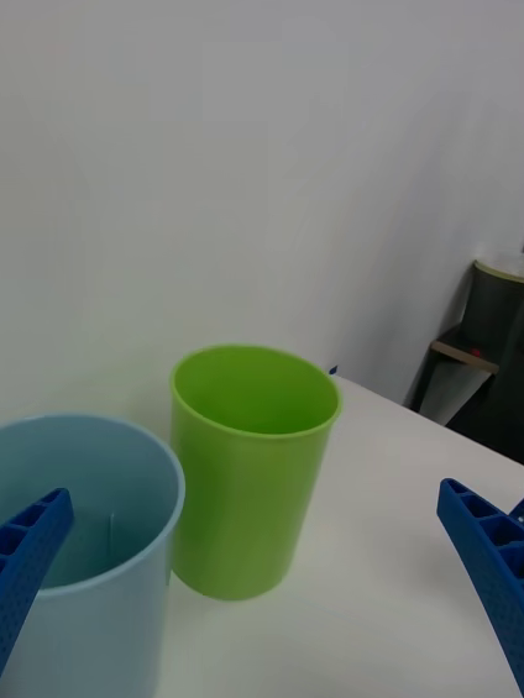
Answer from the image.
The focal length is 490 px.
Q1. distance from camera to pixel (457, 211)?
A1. approx. 120.9 cm

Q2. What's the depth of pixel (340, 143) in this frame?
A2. approx. 70.7 cm

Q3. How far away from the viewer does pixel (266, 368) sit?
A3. approx. 54.8 cm

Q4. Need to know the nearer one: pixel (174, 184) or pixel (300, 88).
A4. pixel (174, 184)

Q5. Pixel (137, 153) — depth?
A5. approx. 46.0 cm

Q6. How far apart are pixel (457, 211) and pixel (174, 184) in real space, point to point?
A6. approx. 92.4 cm

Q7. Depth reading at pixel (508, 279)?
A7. approx. 144.4 cm

